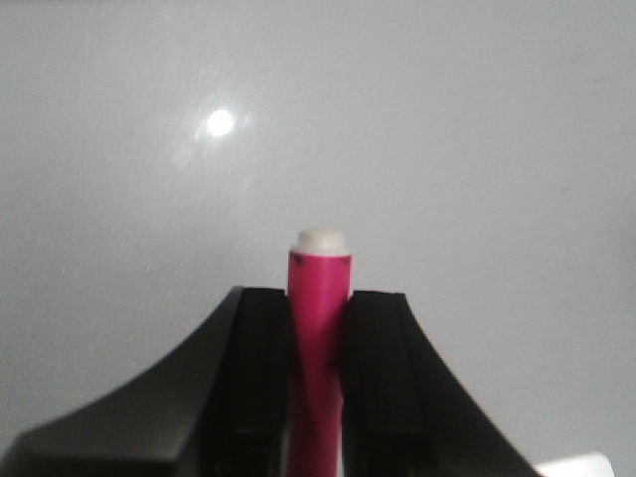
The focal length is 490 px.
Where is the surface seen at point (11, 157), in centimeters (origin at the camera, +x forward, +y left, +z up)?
(24.1, 15.1, 2.9)

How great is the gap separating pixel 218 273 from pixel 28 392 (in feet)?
0.31

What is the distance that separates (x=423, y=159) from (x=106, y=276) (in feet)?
0.53

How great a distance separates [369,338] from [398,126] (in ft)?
0.55

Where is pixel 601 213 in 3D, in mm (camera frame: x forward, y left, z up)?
(235, -135, 2)

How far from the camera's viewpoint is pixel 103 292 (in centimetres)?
22.4

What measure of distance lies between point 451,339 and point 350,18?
6.70 inches

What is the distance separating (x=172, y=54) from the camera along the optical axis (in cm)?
25.4

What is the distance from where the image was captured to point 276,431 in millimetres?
75

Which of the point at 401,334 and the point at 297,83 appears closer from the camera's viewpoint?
the point at 401,334

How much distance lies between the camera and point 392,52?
10.04 inches

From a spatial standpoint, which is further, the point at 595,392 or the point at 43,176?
the point at 43,176

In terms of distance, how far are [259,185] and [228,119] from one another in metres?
0.04

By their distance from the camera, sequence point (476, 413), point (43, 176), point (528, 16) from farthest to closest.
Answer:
point (528, 16)
point (43, 176)
point (476, 413)

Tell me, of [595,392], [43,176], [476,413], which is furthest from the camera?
[43,176]

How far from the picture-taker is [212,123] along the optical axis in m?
0.25

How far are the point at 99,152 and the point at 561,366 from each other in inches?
9.35

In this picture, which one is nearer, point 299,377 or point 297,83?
point 299,377

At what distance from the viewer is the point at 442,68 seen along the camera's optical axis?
0.830 ft

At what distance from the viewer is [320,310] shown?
0.11 metres

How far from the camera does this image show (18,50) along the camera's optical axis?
25.5cm

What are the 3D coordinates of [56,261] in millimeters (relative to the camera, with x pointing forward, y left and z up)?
(228, 122, -21)

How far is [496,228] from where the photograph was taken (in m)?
0.23
